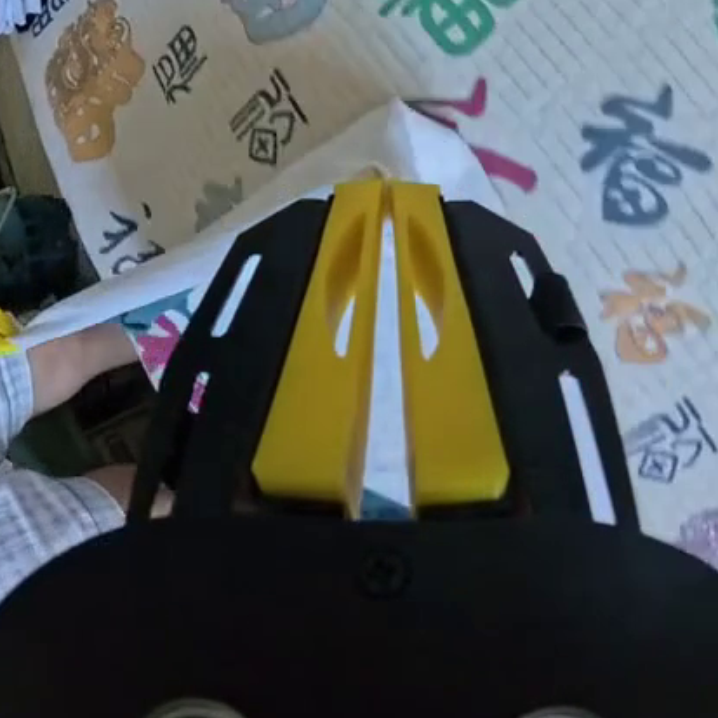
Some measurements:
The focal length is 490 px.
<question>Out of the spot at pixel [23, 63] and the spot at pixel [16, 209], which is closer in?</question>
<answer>The spot at pixel [23, 63]</answer>
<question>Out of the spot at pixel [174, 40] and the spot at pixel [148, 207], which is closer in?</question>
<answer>The spot at pixel [174, 40]</answer>
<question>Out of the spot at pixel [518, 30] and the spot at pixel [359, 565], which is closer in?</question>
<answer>The spot at pixel [359, 565]</answer>
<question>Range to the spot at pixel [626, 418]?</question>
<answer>About 29.0 cm</answer>
